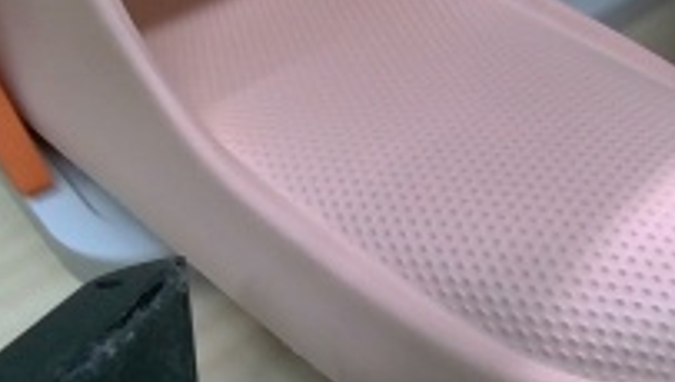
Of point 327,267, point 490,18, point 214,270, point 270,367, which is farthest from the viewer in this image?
point 490,18

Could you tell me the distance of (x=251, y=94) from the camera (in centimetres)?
15.2

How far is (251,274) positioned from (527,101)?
0.060 m

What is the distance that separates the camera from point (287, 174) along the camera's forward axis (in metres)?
0.131

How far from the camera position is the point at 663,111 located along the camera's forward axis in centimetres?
11.9

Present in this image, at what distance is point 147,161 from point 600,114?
0.075 meters

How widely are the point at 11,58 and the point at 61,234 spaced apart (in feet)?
0.118

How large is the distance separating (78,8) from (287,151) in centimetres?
4.4

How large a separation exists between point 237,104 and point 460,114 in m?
0.046

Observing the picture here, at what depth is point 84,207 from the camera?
0.520ft

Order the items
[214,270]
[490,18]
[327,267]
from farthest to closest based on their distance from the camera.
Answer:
[490,18] → [214,270] → [327,267]

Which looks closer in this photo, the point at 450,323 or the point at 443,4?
the point at 450,323

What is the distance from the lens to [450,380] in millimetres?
99

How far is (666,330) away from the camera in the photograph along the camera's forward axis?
8.5 cm

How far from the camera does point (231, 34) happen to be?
0.174 m

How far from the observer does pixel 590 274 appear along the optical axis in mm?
104

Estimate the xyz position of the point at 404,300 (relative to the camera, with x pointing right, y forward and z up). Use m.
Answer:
(0.009, 0.096, -0.015)

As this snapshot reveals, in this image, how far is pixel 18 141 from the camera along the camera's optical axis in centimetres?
15.8

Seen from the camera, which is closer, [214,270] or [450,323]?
[450,323]

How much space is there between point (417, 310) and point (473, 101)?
5.3cm

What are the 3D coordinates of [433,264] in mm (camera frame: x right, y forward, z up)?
(15, 112, -12)

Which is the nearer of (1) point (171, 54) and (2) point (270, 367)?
(2) point (270, 367)

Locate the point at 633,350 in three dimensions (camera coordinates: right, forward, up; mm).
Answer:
(41, 93, -22)
